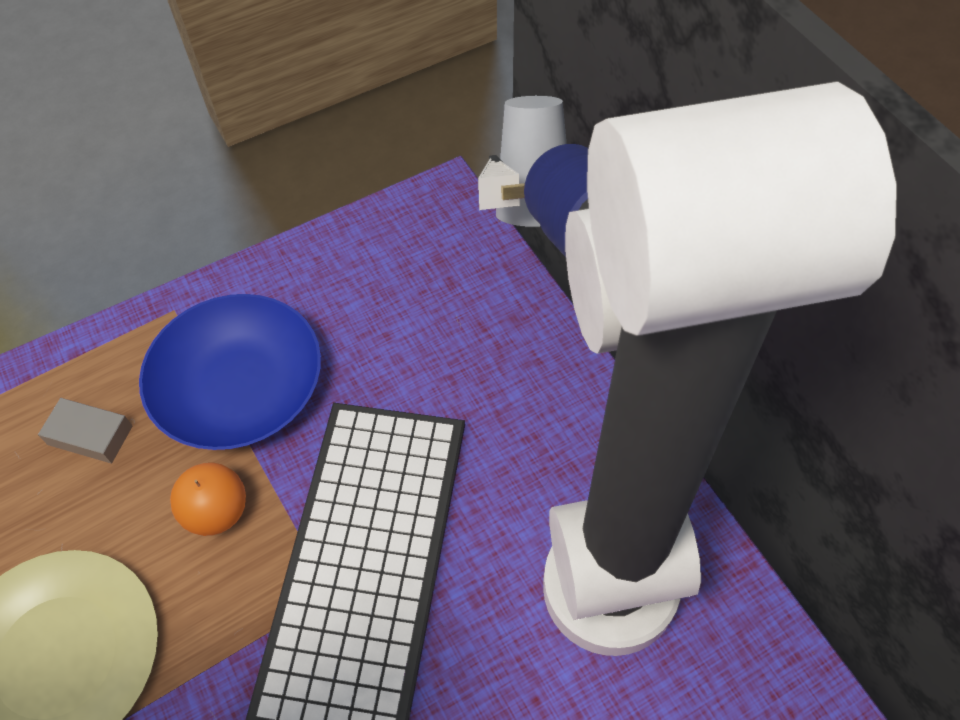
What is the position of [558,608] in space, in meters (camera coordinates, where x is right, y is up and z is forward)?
(0.065, -0.206, 0.763)

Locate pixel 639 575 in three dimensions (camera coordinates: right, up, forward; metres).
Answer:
(0.116, -0.156, 0.668)

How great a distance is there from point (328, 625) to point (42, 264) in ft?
5.233

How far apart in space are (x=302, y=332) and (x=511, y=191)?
308 mm

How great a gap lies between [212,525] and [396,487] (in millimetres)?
164

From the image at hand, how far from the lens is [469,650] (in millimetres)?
780

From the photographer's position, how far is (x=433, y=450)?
0.859 m

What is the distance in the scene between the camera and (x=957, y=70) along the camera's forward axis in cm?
231.4

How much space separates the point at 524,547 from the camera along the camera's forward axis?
82.6 cm

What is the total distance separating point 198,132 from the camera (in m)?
2.255

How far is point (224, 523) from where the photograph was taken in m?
0.805

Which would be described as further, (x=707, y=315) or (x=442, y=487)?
(x=442, y=487)

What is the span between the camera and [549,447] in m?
0.877

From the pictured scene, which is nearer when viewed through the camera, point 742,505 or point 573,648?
point 573,648

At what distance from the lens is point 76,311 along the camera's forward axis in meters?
1.986

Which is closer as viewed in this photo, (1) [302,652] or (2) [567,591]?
(2) [567,591]

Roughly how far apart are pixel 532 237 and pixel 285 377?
0.427 meters

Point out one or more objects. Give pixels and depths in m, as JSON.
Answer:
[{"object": "bowl", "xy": [229, 371], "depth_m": 0.922}, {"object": "box", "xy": [85, 430], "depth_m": 0.868}]
